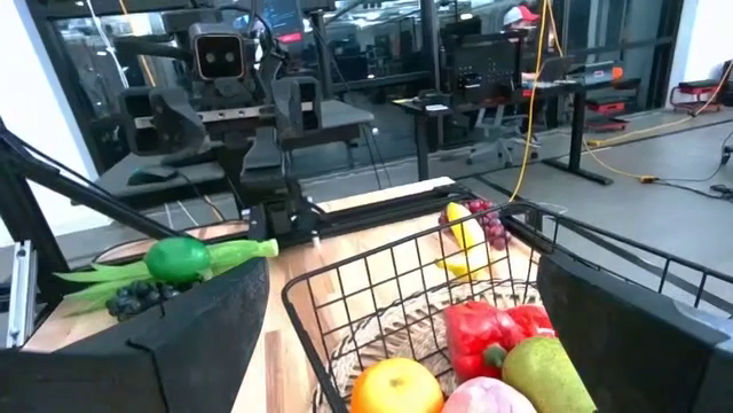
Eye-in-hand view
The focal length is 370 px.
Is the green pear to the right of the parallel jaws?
yep
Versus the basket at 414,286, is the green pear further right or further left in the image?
right
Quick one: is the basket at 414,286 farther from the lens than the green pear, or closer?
farther
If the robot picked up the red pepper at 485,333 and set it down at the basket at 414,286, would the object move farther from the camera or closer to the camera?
farther
